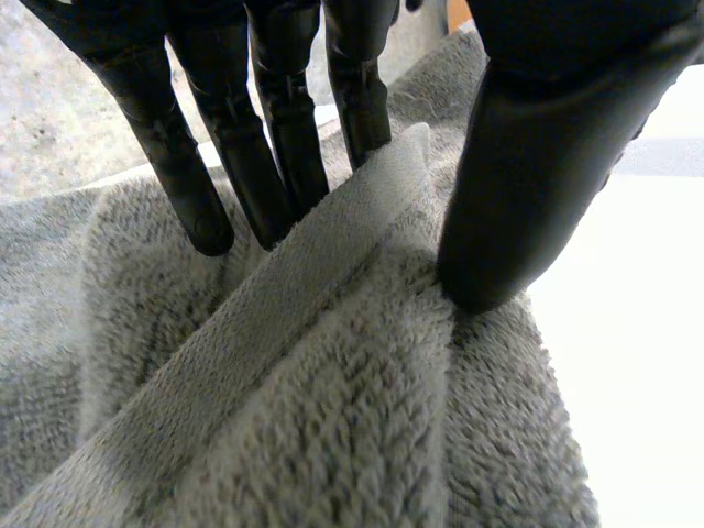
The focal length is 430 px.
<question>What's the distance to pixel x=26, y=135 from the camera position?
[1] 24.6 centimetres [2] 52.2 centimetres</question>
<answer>2</answer>
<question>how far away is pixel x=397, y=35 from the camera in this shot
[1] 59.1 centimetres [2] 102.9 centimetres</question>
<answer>2</answer>
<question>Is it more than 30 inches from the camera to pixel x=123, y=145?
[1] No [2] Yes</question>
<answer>1</answer>
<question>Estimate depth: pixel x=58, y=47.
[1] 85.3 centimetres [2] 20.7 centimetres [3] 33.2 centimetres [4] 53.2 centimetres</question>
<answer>4</answer>
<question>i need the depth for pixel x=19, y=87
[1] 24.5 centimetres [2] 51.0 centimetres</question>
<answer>2</answer>
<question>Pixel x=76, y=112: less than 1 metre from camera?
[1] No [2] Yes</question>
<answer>2</answer>
